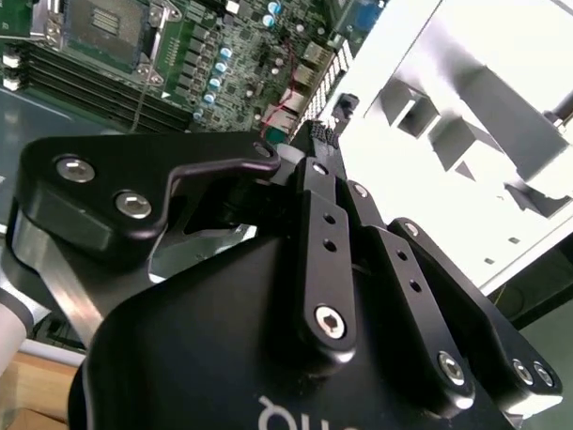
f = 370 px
From this vantage point, how far off is the surface at x=341, y=308? Answer: about 2.9 inches
Q: distance between the surface at x=188, y=53 and the surface at x=350, y=287? Answer: about 10.6 inches
please estimate depth for the surface at x=179, y=55 Answer: about 11.7 inches
How big is the depth gap between the surface at x=567, y=67 and the surface at x=350, y=287? Answer: about 8.8 inches
Tell me the distance from the camera to the surface at x=188, y=53. Answer: about 11.4 inches
What is the distance between the camera and the surface at x=406, y=117? Answer: about 12.7 inches
Estimate depth: the surface at x=519, y=48. Answer: about 11.7 inches
